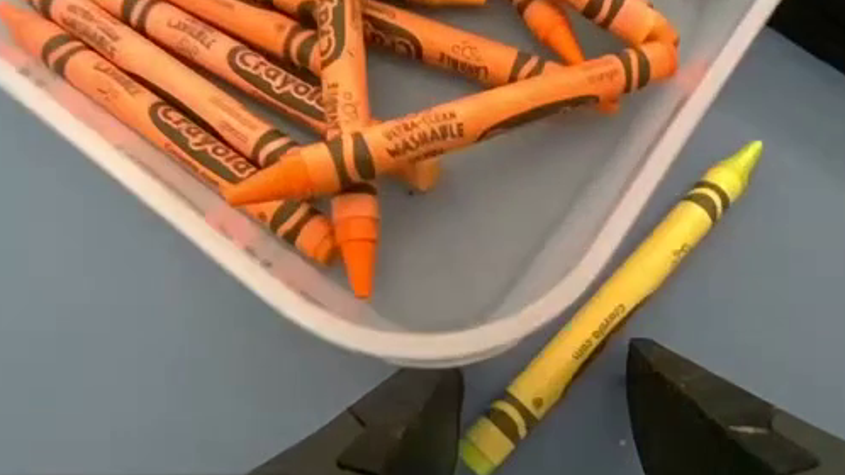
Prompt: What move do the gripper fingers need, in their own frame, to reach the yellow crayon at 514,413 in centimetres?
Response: Left: 0.6 centimeters; down: 0.2 centimeters; back: 0.9 centimeters.

